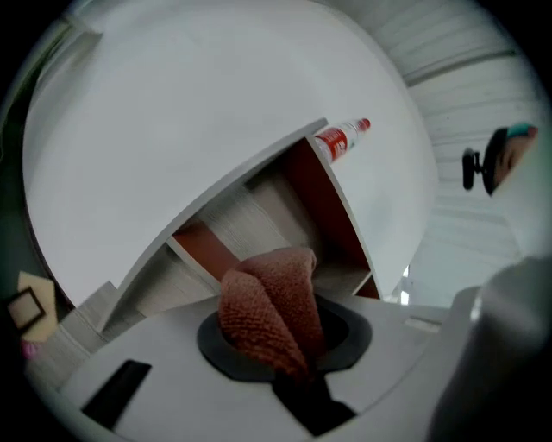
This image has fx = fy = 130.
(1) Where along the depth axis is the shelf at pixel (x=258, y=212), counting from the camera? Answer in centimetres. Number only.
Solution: 28.6
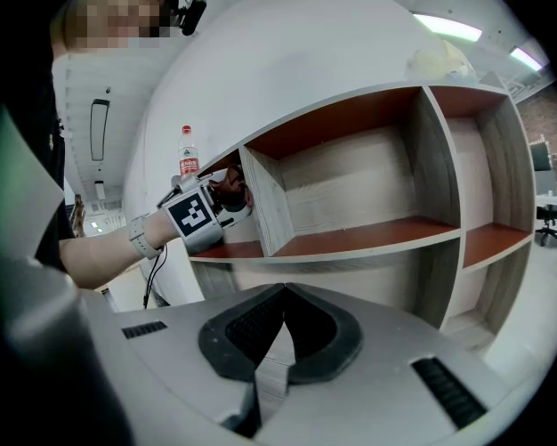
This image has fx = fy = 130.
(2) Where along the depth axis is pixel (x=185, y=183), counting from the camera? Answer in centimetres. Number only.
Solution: 18.5
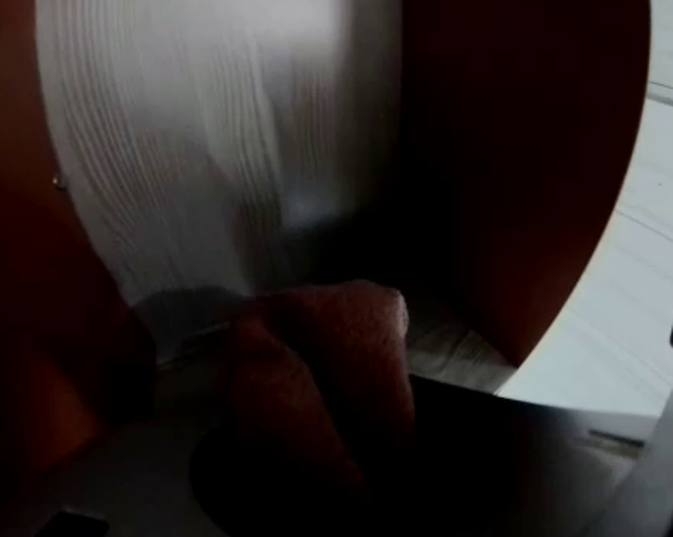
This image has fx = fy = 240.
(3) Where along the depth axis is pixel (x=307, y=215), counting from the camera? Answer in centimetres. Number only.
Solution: 15.6
